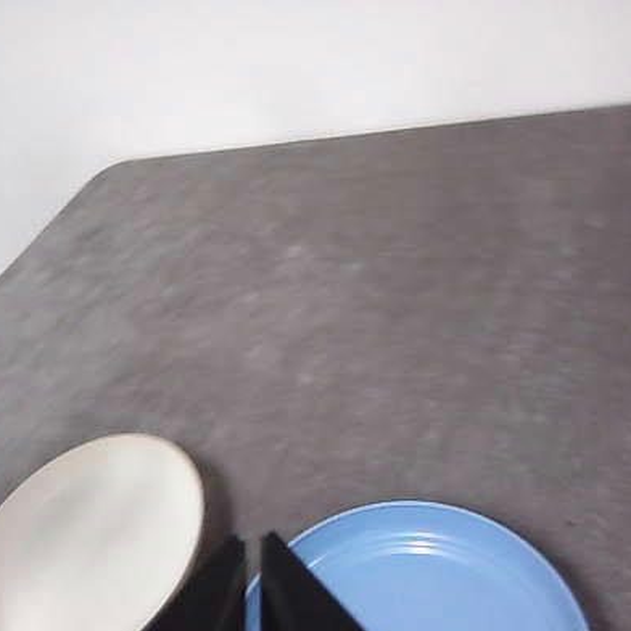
- Tell me the horizontal and vertical moves to align the end effector with the blue plate at <438, 630>.
- Right 0.104 metres, down 0.200 metres.
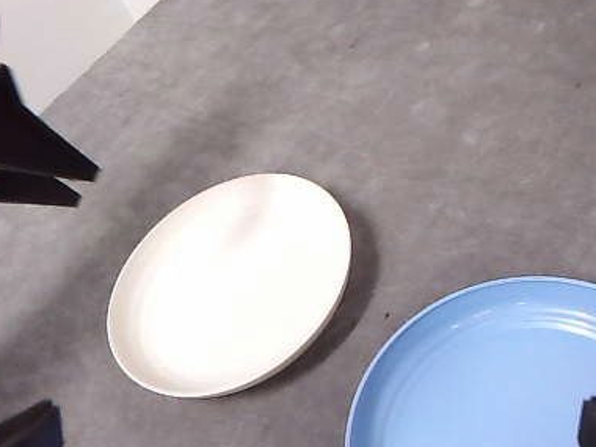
- Tell me the horizontal and vertical moves to align the end effector with the blue plate at <535, 444>.
- Right 0.117 metres, down 0.166 metres.
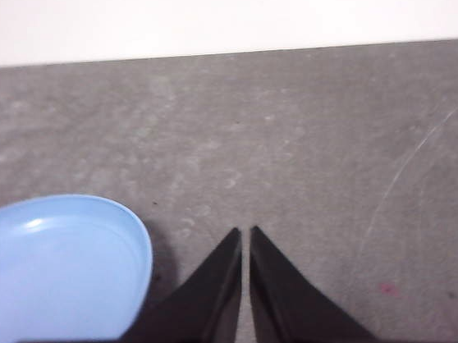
- Tell me the horizontal and vertical moves to align the end effector with the blue plate at <56, 267>.
- Left 0.142 metres, down 0.112 metres.
